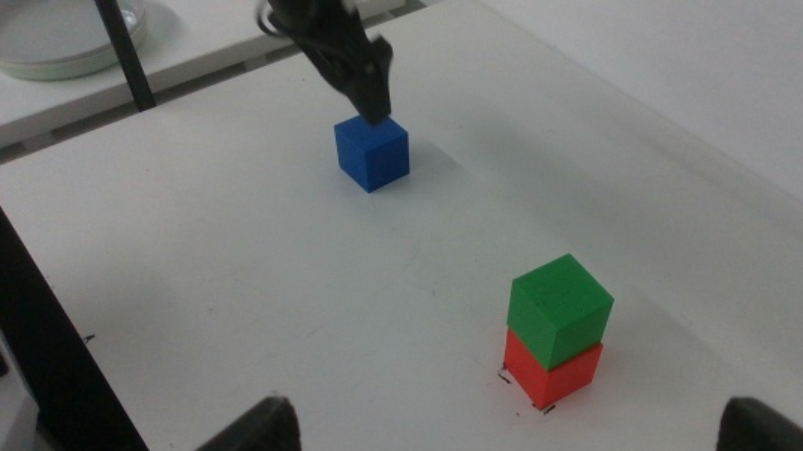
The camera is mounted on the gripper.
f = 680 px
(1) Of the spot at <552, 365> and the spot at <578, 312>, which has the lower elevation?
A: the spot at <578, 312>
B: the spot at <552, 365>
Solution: B
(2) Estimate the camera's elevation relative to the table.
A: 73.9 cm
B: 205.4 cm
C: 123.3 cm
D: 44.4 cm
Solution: D
